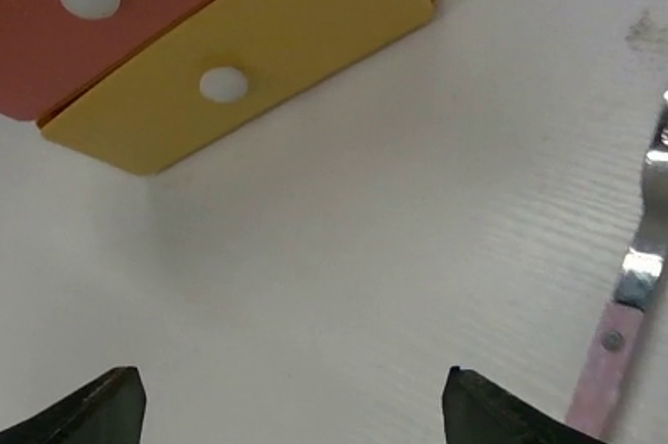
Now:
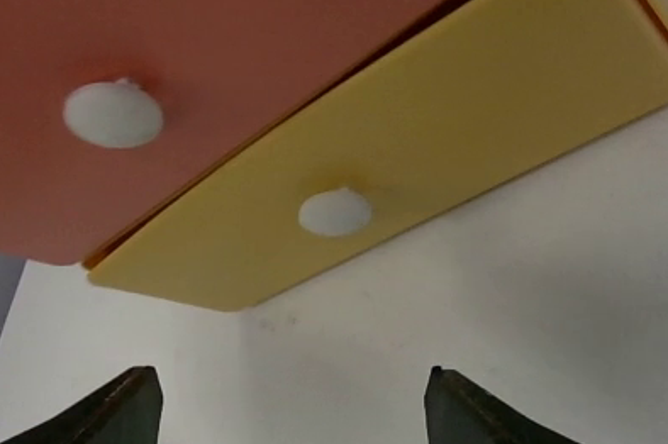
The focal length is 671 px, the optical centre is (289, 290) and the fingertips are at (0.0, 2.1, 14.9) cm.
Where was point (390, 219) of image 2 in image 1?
[260, 94]
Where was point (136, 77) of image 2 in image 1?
out of view
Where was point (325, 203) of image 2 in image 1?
[217, 76]
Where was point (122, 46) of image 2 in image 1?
out of view
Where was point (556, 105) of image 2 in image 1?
[358, 20]
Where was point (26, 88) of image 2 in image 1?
out of view
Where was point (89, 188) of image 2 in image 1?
[58, 53]
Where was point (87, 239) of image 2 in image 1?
[45, 99]
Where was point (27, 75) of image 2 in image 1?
out of view
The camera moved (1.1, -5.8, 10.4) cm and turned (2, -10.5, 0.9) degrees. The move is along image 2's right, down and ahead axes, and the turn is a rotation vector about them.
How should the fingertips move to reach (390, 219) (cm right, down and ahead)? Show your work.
Match in image 1: (260, 94)
Lens distortion: small
With the camera's turn undone = (260, 94) rotated by (-2, 10.5, -0.9) degrees = (380, 117)
Parallax in y = 117 - 219 = -102 px
Pixels from centre = 117 - 290 = -173 px
Depth = (focal length × move down - pixels from centre × move ahead) / parallax = (671 × (-5.8) - (-173) × 10.4) / (-102) = (-3891.8 - (-1799.2)) / (-102) = -2092.6 / (-102) = 20.5 cm
Right of the camera = (x - centre x) × depth / focal length = (390 - 289) × 20.5 / 671 = 3.1 cm
Down from the camera = (y - centre y) × depth / focal length = (219 - 290) × 20.5 / 671 = -2.2 cm
Offset = (right, down, depth) - fingertips = (3.1, -2.2, 20.5) - (0.0, 2.1, 14.9) = (3.1, -4.3, 5.6) cm
Between the fingers? no
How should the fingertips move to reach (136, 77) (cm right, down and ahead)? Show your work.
Match in image 1: out of view, so can't triangulate
Estimated depth ≈ 14.4 cm
Right of the camera = (x - centre x) × depth / focal length = (136 - 289) × 14.4 / 671 = -3.3 cm
Down from the camera = (y - centre y) × depth / focal length = (77 - 290) × 14.4 / 671 = -4.6 cm
Offset = (right, down, depth) - fingertips = (-3.3, -4.6, 14.4) - (0.0, 2.1, 14.9) = (-3.3, -6.7, -0.5) cm
Between the fingers? no
